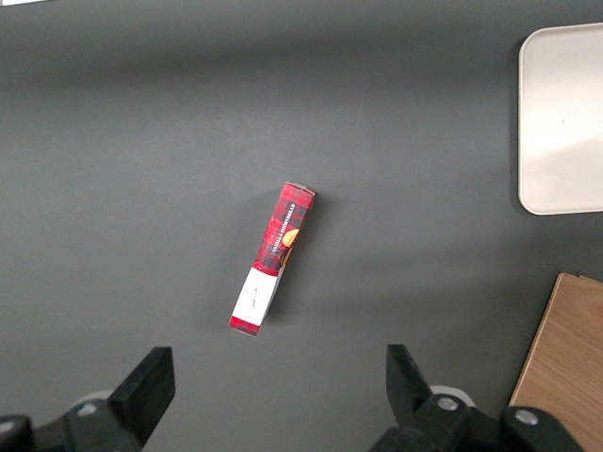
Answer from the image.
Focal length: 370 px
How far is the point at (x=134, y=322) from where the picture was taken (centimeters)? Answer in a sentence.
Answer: The camera depth at the point at (x=134, y=322) is 58.6 cm.
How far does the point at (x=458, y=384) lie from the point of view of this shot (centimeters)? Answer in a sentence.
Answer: Measured from the camera, the point at (x=458, y=384) is 60.1 cm away.
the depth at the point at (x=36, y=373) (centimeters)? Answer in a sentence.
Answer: Measured from the camera, the point at (x=36, y=373) is 60.1 cm away.
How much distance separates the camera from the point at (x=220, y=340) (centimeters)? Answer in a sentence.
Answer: In camera coordinates, the point at (x=220, y=340) has a depth of 58.3 cm.
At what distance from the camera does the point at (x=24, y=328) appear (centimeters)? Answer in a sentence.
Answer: The z-distance from the camera to the point at (x=24, y=328) is 58.9 cm.
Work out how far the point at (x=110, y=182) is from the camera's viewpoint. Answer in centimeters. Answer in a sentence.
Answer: The point at (x=110, y=182) sits 55.6 cm from the camera.
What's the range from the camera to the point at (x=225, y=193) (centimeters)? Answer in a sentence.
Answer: The distance from the camera to the point at (x=225, y=193) is 55.4 cm.
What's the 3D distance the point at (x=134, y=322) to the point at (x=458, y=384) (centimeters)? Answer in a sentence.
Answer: The real-world distance between the point at (x=134, y=322) and the point at (x=458, y=384) is approximately 53.9 cm.
